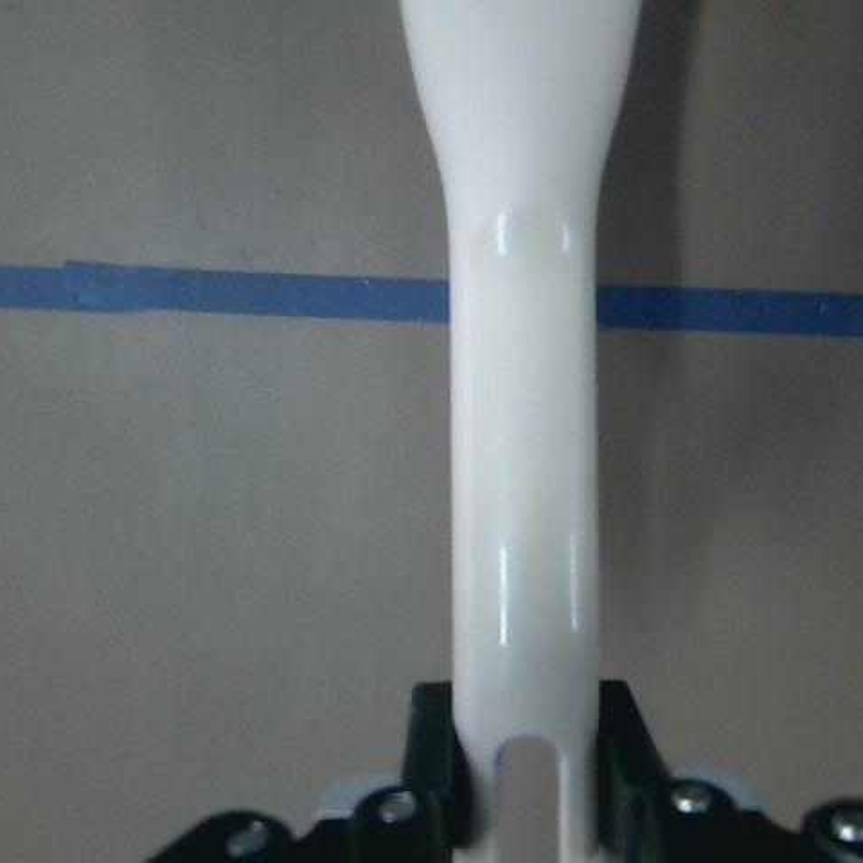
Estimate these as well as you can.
Q1. Sideways adjustment for the white brush handle at (520, 80) (cm)?
A1. 0.4 cm left

Q2. Please report the distance between the lens and the white brush handle at (520, 80). Answer in cm.
A2. approximately 11.3 cm

Q3. In the picture from the camera on the wrist, what's the up/down difference between the white brush handle at (520, 80) and the gripper's direction line (cm)?
A3. 11.1 cm up

